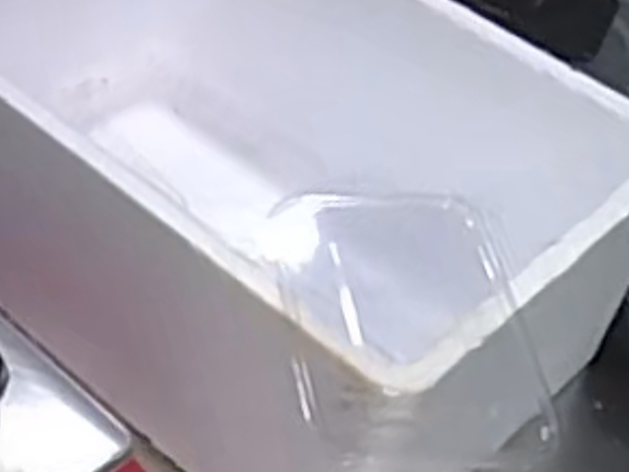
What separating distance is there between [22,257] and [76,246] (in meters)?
0.071

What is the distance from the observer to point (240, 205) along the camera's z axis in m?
1.020

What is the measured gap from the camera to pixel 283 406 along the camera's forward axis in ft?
2.253

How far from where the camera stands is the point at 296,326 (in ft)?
2.075

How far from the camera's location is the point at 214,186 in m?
1.020

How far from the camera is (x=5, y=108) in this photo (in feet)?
2.416

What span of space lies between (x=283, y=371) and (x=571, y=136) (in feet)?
1.037

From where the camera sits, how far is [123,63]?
1.001m

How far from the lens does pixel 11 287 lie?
85.1 cm

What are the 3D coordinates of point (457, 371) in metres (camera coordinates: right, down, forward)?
(0.071, 0.069, 0.630)

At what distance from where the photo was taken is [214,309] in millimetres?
691

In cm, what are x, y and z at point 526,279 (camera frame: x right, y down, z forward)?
(11.4, 2.4, 68.2)

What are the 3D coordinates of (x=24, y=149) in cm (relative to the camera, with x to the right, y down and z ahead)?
(-18.1, -5.4, 75.2)

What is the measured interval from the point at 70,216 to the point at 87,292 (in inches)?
2.31

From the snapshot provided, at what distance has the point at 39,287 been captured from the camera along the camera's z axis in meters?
0.831

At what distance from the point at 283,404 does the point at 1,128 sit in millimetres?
251
